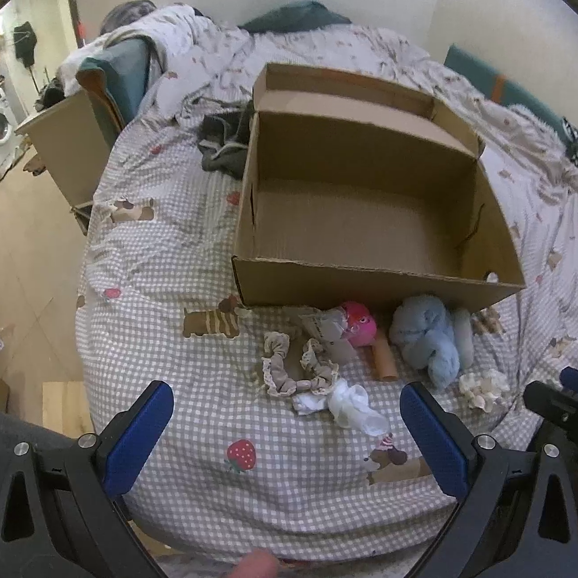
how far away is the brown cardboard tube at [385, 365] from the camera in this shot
Maybe 9 in.
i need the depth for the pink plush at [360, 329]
Estimated at 9 in.
